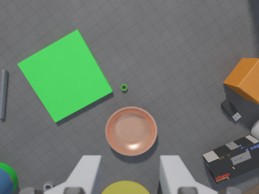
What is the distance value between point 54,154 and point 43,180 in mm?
57

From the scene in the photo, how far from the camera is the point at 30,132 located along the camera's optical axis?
36.8cm

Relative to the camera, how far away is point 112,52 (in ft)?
1.13

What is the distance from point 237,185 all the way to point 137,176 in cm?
18.5

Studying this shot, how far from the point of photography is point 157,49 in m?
0.34

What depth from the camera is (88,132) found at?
0.37m

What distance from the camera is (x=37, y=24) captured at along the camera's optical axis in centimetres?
33.5

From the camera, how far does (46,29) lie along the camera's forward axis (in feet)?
1.10

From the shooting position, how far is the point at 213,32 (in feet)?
1.11

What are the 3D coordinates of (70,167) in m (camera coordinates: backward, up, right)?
(-0.381, -0.125, -0.104)

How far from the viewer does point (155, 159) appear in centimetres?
37.9

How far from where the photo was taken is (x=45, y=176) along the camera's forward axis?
384mm

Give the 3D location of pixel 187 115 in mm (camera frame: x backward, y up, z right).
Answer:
(-364, -31, 99)

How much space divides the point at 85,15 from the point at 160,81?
15.5 centimetres

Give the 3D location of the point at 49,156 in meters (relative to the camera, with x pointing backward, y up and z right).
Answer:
(-0.377, -0.105, -0.140)

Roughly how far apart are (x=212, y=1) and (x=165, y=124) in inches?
8.14

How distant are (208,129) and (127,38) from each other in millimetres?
204

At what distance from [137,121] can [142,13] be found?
0.561 feet
